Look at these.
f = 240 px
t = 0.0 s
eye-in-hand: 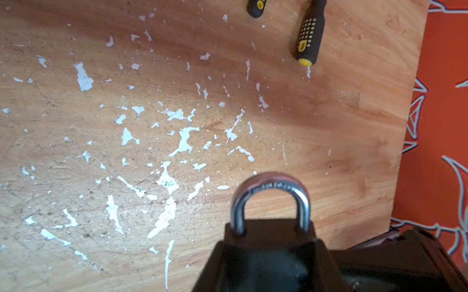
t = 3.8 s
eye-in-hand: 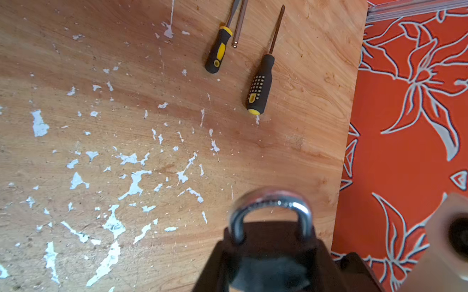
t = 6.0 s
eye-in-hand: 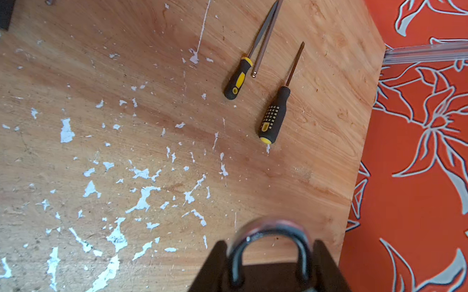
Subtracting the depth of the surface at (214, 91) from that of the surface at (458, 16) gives 0.169 metres.
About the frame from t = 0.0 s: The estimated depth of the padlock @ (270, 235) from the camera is 0.082 metres.
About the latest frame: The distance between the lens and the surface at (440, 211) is 0.534 metres.
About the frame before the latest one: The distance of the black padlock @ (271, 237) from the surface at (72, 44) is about 0.231 metres.
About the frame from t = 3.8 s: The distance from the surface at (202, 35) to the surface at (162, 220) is 0.215 metres.
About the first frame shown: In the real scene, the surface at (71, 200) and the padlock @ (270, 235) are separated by 0.195 metres, point to point.
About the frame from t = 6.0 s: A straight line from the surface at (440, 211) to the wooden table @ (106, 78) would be 0.720 metres long.
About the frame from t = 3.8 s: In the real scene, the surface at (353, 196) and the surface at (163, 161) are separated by 0.599 metres, point to point.
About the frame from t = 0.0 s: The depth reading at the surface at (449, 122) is 0.511 metres.
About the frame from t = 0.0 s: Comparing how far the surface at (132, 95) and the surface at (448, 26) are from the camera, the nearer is the surface at (132, 95).
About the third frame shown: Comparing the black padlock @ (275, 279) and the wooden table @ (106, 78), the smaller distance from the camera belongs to the black padlock.
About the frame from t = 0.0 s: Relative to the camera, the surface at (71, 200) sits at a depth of 0.217 metres.
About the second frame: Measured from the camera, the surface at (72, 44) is 0.219 metres away.
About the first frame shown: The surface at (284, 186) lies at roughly 0.075 metres from the camera.
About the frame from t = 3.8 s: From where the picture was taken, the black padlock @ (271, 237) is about 0.086 metres away.
